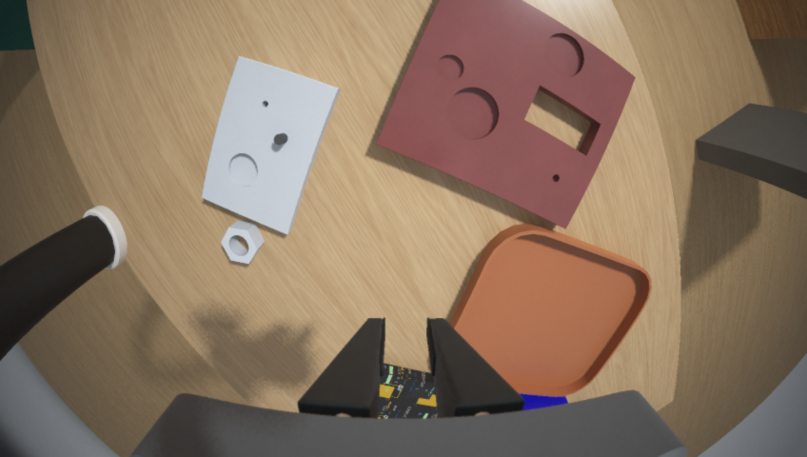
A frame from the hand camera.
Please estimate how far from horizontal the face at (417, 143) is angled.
0 degrees
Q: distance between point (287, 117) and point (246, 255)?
15 cm
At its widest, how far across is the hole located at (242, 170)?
3 cm
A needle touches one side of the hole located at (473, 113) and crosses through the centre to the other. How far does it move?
5 cm
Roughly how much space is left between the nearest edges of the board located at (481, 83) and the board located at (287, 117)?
5 cm
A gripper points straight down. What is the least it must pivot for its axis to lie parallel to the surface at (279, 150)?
90 degrees
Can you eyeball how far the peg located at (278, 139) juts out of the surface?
1 cm
